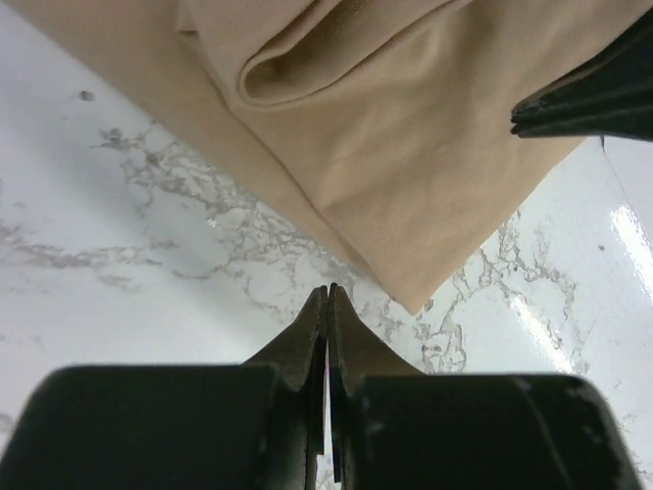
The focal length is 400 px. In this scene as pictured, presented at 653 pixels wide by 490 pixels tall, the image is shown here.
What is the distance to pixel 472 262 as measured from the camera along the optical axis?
0.225 metres

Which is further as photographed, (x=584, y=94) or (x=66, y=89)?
(x=66, y=89)

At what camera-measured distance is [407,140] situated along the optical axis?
17.6 cm

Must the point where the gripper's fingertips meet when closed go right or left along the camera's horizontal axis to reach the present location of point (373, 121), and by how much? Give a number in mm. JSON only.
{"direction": "right", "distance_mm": 20}

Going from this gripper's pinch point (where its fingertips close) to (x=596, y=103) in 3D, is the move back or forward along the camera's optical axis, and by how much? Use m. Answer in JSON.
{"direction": "back", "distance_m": 0.040}

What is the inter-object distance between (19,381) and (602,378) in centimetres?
34.9

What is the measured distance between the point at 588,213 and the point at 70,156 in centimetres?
26.9

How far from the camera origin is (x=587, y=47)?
0.170 meters

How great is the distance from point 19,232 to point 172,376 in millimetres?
191

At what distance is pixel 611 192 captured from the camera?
0.229 metres

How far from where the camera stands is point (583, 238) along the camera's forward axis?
0.235 metres

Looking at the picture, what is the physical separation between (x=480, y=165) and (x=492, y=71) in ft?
0.130

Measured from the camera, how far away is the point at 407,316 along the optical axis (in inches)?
8.94

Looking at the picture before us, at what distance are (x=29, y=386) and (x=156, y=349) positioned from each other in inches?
2.50

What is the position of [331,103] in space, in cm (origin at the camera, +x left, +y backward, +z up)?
(0.1, -17.3, 6.2)

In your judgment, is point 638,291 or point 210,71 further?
point 638,291

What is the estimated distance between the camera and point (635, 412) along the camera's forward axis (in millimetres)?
288

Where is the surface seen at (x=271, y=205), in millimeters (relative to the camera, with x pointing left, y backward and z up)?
(29, -192, 19)

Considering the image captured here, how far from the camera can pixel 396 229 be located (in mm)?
180

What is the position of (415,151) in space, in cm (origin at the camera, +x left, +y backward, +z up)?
(-3.7, -17.6, 4.2)

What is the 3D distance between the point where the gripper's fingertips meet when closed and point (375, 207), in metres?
0.051

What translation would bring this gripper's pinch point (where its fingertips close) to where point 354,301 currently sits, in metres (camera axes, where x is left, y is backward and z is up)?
(-0.014, -0.069, -0.011)

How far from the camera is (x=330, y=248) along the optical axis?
0.666 ft

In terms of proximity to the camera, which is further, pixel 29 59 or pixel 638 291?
pixel 638 291

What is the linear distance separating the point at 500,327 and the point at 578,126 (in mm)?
152

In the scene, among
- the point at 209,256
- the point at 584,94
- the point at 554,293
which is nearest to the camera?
the point at 584,94

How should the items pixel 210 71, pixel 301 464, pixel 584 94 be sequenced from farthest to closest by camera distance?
pixel 210 71
pixel 584 94
pixel 301 464
